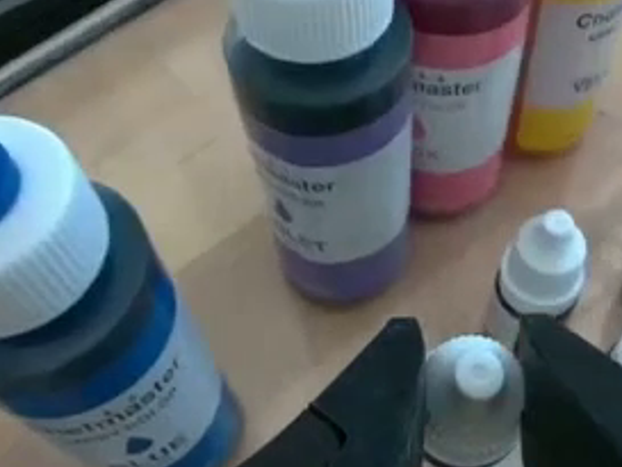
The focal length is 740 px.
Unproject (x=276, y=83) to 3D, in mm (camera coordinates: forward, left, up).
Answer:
(126, 5, 25)

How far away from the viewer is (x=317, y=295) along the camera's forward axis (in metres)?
0.190

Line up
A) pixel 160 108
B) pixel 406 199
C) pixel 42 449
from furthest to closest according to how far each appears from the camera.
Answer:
pixel 160 108, pixel 42 449, pixel 406 199

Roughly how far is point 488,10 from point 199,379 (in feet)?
0.297

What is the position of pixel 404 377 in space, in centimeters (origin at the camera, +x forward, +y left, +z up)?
(8.3, -1.1, -1.6)

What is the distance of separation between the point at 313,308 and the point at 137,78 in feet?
0.353

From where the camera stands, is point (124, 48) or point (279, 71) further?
point (124, 48)

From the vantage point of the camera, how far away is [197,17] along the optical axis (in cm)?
27.2

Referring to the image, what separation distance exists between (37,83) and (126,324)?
0.174 meters

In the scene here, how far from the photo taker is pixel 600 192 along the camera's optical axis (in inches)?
8.46

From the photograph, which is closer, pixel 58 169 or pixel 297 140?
pixel 58 169

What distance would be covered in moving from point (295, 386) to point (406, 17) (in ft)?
0.335

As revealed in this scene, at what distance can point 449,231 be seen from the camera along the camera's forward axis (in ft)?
0.699

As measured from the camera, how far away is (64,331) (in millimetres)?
101

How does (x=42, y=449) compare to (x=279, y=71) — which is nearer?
(x=279, y=71)

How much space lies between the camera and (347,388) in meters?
0.080

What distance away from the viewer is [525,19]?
15.5 cm

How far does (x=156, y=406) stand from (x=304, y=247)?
5.5cm

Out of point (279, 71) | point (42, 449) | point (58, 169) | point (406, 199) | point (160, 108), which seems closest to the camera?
point (58, 169)

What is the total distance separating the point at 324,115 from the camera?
5.00 inches

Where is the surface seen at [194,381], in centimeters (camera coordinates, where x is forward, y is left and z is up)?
(13.5, 2.0, -2.6)

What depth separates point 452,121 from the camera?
0.561 ft

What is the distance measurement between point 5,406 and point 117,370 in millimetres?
17
